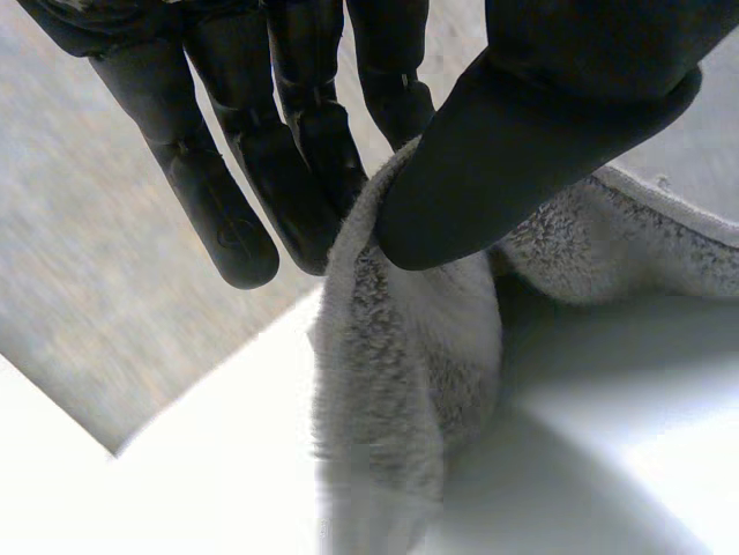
Which is closer to the camera if you compare pixel [164, 375] and pixel [296, 349]?
=> pixel [296, 349]
How far does pixel [98, 190] lie from the point of view of this shot?
=> That's 536 mm.
What's the distance from my viewpoint to pixel [65, 482]?
=> Approximately 468 mm.
